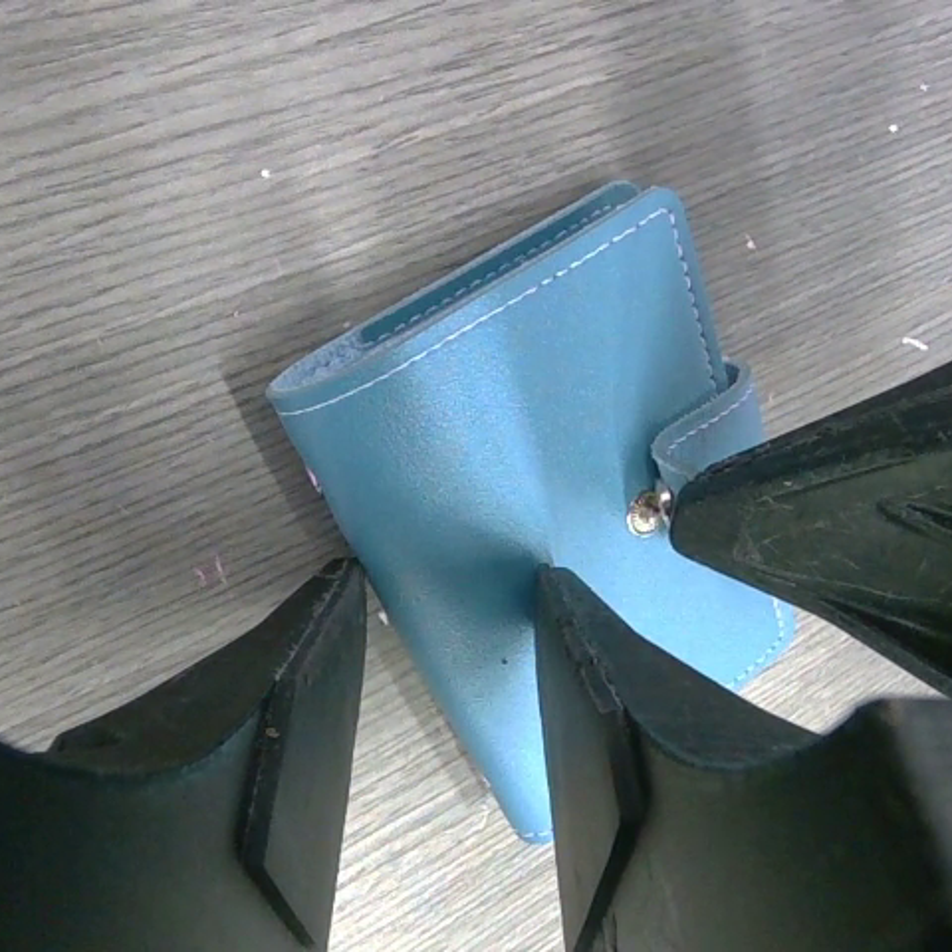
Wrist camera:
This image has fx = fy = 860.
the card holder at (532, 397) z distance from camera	5.4 inches
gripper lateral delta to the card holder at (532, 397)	0.6 inches to the right
